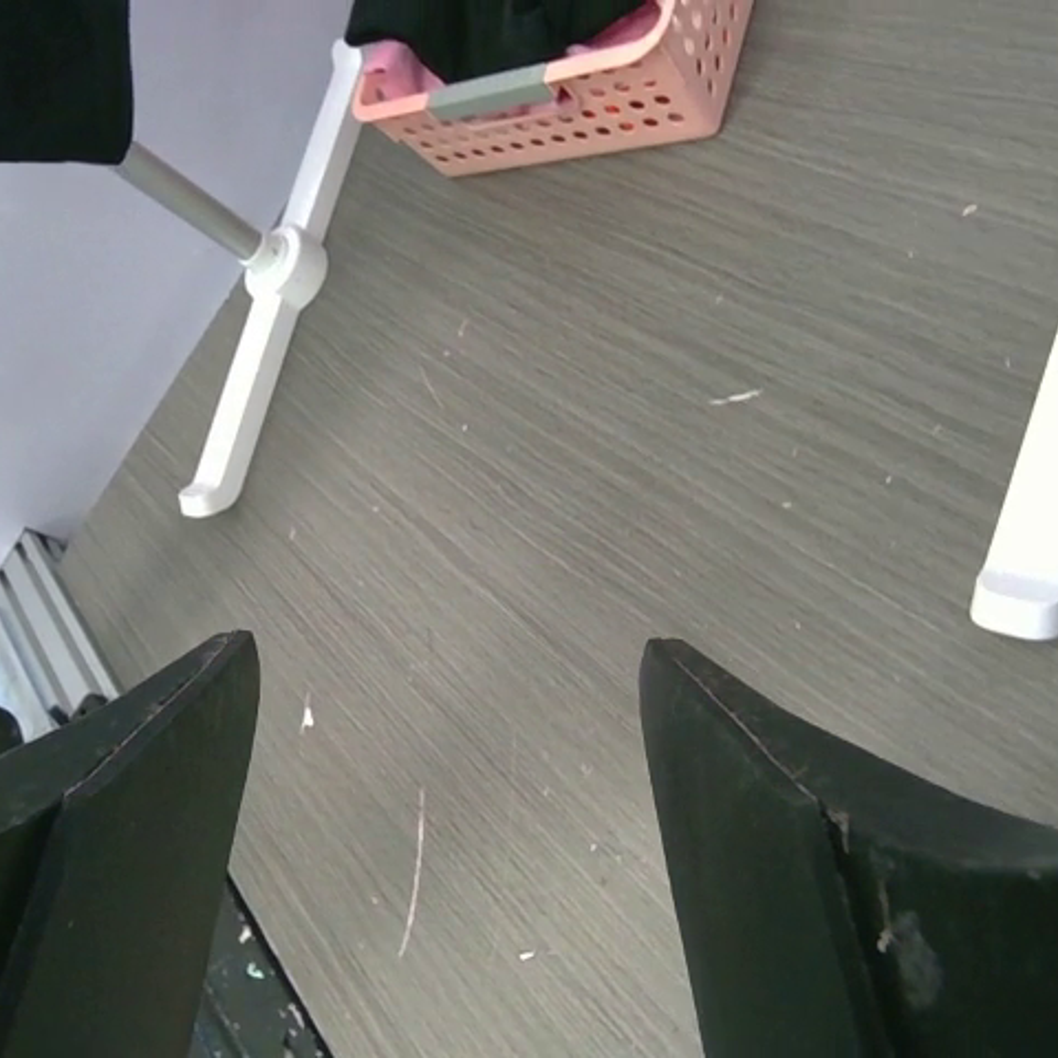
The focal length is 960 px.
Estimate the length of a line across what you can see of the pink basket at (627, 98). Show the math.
Physical size ≈ 20.9 cm
Opposite edges: (364, 121), (736, 60)
Size in the image = √((736 - 364)² + (121 - 60)²) = 377 px
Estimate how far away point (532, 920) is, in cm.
43.1
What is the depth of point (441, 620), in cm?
51.4
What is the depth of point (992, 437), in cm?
37.4
